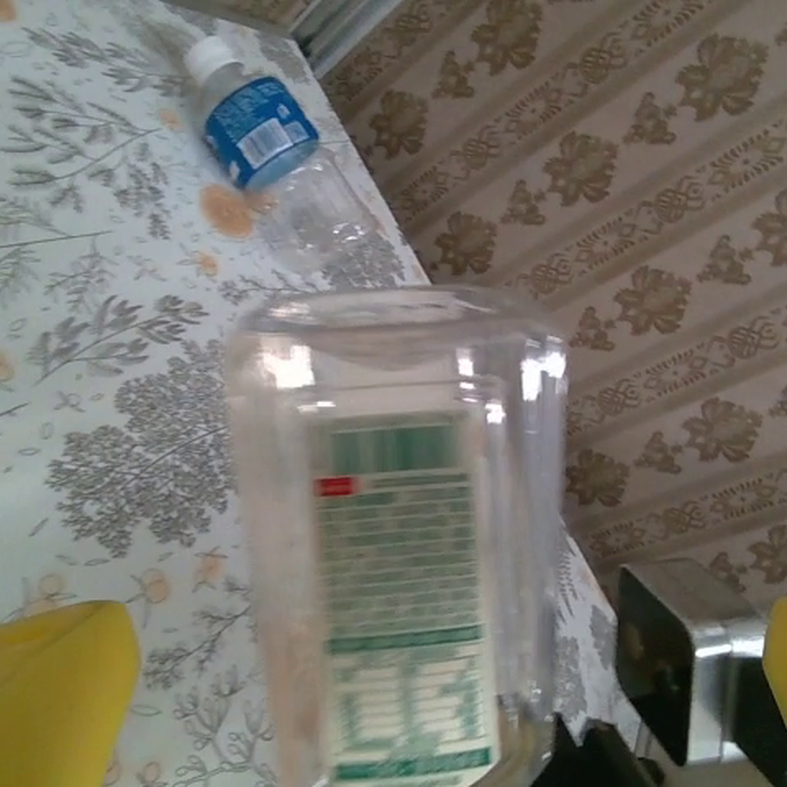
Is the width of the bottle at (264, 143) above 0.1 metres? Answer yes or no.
No.
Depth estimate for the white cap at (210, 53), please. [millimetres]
Maybe 407 millimetres.
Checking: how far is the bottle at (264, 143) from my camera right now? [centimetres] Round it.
The bottle at (264, 143) sits about 40 centimetres away.
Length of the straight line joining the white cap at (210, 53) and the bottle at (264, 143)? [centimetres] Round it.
Best guess: 7 centimetres.
